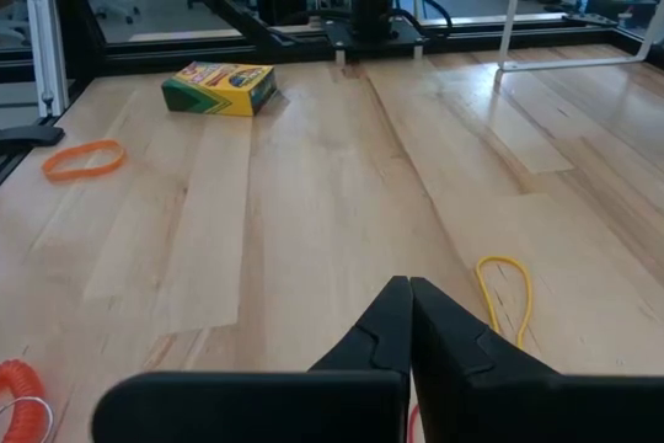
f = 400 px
Query: Estimate depth: the box at (214, 87).
Result: In this image, the depth of the box at (214, 87) is roughly 40.1 cm.
Query: How far does the box at (214, 87) extend at its longest?
Result: Physically, the box at (214, 87) is about 11.2 cm in length.
